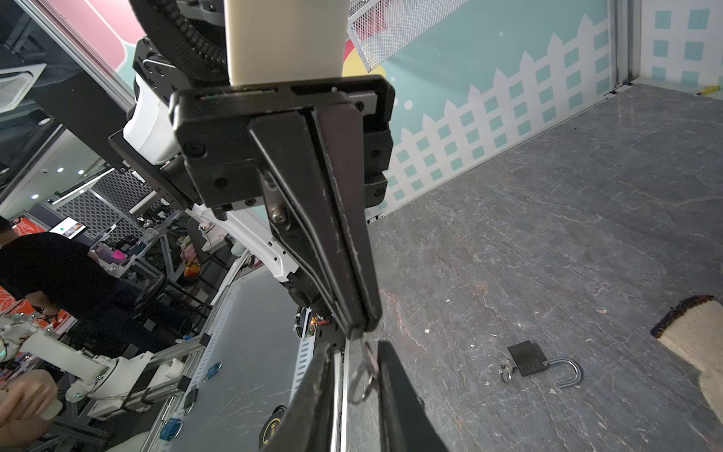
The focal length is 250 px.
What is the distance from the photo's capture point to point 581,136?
0.51 meters

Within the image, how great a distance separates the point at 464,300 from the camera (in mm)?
414

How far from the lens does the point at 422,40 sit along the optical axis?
55.6 cm

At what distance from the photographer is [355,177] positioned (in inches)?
3.81

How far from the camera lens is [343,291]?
8.1cm

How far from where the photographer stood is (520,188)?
50.8cm

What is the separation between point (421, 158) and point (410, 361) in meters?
0.49

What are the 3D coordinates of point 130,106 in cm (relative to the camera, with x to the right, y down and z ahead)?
(-54.7, -25.0, 61.2)

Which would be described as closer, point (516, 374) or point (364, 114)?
point (364, 114)

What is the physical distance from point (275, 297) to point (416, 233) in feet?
1.43

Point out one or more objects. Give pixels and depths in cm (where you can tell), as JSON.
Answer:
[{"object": "key", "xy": [367, 351]}, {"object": "black padlock", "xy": [526, 358], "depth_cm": 31.1}]

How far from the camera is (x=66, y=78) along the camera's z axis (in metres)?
0.66

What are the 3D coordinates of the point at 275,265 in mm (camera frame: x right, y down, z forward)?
(-138, 79, 435)

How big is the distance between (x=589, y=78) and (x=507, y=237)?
1.519 ft

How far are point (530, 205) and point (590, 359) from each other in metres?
0.26

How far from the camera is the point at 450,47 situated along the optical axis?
56.4cm

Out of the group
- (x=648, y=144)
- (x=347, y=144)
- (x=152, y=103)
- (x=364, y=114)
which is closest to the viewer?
(x=347, y=144)

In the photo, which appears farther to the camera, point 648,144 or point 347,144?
point 648,144
